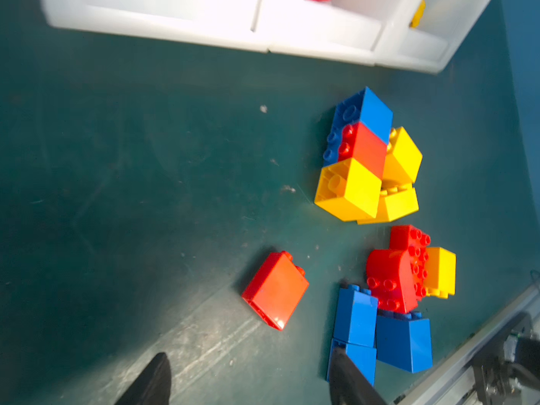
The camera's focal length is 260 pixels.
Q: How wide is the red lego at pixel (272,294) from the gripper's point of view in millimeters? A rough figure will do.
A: 35 millimeters
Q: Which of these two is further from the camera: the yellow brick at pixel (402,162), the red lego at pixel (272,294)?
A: the yellow brick
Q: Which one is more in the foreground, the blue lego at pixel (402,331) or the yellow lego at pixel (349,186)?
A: the yellow lego
